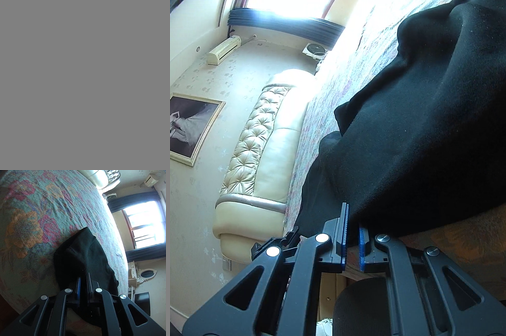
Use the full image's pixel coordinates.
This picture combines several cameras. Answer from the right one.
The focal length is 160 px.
Q: How far does the padded cream headboard @ x=260, y=144 lie from the point of view of this shot in cm? Format: JSON
A: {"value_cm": 119.6}
Q: i need the depth for the pants @ x=443, y=124
Report lengths in cm. Format: JSON
A: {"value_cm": 6.7}
Q: Which lies at the greater depth: the surface at x=339, y=46 or the surface at x=450, y=204? Format: JSON
A: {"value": "surface at x=339, y=46"}
Q: Please compute the straight-line distance between the padded cream headboard @ x=260, y=144 and the surface at x=450, y=204. Report lengths in cm. Format: JSON
A: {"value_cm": 134.2}
Q: Determine whether the surface at x=458, y=82 or the surface at x=364, y=39 is closer to the camera. Format: JSON
A: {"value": "surface at x=458, y=82"}
Q: Report the depth value at the surface at x=291, y=92. Report lengths in cm. Format: JSON
A: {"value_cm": 148.5}
Q: Estimate how far the surface at x=339, y=46 lies from the pants @ x=443, y=124 in the physical scene. Report lengths in cm. Format: JSON
A: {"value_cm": 126.9}
Q: which is deeper the surface at x=296, y=42 or the surface at x=253, y=141
Format: JSON
A: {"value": "surface at x=296, y=42"}
